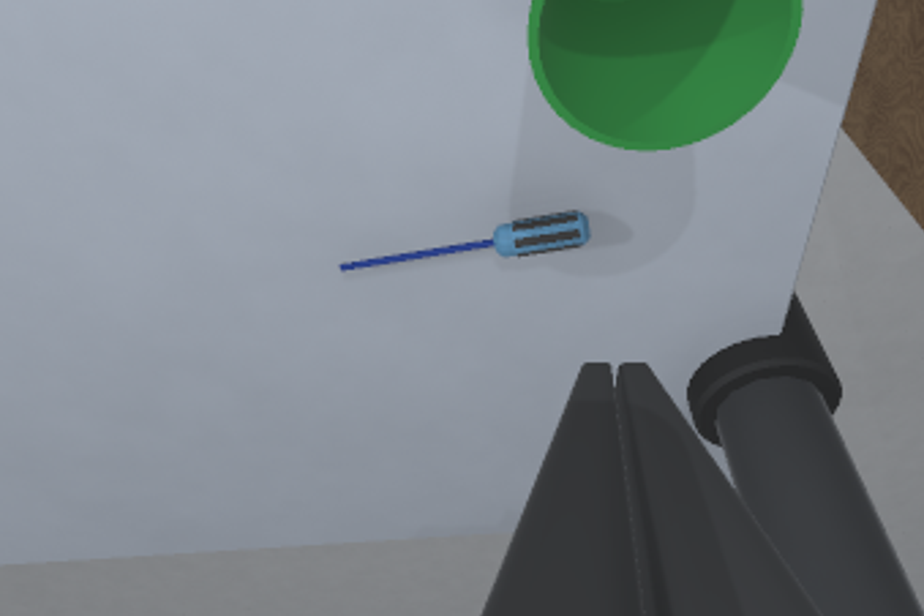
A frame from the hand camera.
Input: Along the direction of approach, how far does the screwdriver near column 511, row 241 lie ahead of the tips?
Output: Still 0.188m.
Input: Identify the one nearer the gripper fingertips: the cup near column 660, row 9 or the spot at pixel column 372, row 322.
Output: The cup near column 660, row 9 is nearer.
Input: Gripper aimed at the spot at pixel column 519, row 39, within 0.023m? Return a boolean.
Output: false
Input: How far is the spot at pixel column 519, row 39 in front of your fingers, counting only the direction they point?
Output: Approximately 0.207m.
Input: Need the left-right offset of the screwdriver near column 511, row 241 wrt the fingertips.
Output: Around 0.023m left.
